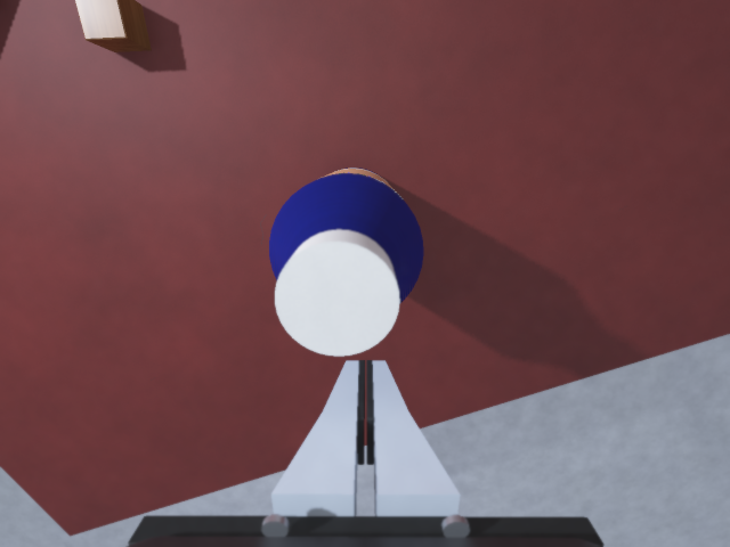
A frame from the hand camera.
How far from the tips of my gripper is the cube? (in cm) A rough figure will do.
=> 20 centimeters.
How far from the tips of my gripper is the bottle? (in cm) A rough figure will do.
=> 6 centimeters.
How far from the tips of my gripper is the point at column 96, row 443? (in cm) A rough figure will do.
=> 28 centimeters.
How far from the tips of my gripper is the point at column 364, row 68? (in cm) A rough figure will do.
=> 16 centimeters.
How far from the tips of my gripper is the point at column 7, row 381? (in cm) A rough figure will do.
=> 30 centimeters.
